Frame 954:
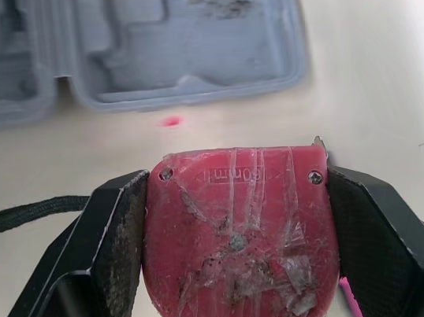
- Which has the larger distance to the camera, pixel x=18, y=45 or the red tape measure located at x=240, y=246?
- The farther one is pixel x=18, y=45.
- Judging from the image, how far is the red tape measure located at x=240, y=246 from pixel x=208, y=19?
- They're about 5.6 in apart.
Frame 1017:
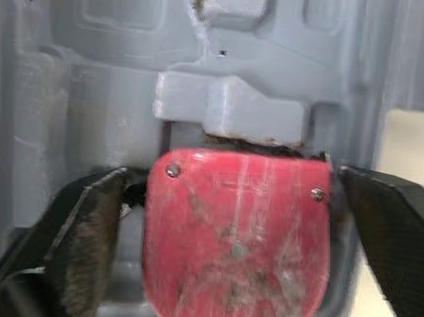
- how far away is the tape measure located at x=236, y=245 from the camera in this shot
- 3.4 in or so.
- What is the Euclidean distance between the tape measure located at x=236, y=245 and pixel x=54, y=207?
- Just about 1.9 in.
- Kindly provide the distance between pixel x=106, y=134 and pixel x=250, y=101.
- Somewhere around 1.9 in.
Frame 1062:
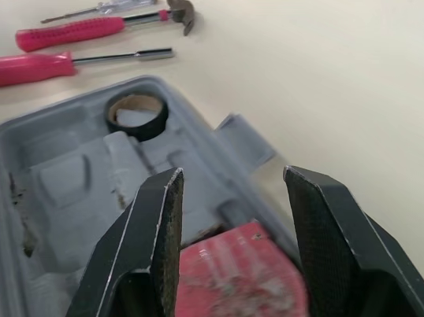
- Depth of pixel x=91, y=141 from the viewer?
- Somewhere near 8.7 in.
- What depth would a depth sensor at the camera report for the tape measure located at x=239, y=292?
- It's roughly 5.5 in from the lens.
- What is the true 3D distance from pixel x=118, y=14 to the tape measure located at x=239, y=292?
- Just about 13.4 in.
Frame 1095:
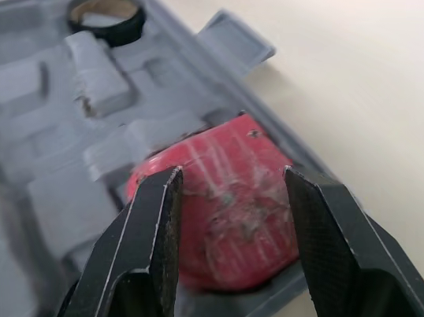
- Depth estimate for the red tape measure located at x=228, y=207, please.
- Around 3.9 in.
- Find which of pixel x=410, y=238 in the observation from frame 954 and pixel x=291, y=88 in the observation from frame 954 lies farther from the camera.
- Looks like pixel x=291, y=88 in the observation from frame 954.
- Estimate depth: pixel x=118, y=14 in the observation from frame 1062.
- It's roughly 14.1 in from the lens.
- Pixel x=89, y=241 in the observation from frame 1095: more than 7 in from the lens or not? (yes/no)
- No
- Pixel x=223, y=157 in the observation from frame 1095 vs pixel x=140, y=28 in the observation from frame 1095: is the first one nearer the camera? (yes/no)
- Yes
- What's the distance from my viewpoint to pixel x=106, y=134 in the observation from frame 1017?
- Close to 4.0 in.
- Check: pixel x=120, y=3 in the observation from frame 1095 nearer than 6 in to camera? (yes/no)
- No
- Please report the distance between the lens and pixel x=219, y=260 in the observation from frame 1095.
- 3.6 in, roughly.
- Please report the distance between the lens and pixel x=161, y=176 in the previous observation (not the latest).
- 3.4 in.
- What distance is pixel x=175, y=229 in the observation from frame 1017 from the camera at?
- I'd estimate 3.4 in.
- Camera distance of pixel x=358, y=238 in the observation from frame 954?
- Depth: 3.0 in.
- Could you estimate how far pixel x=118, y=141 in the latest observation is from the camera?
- Looks like 5.2 in.
